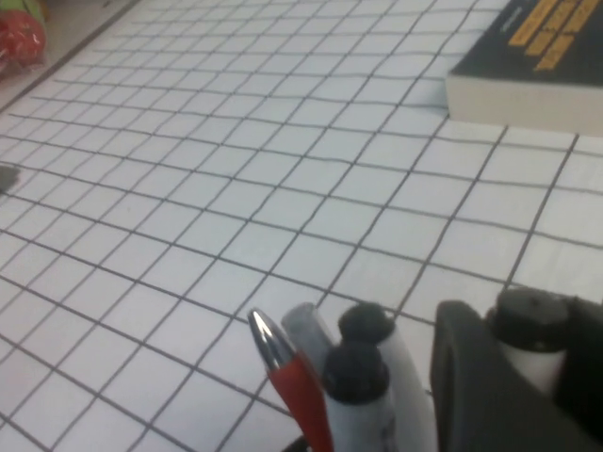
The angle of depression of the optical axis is 39°.
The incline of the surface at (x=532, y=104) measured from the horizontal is 84°.
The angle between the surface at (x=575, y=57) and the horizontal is 1°.
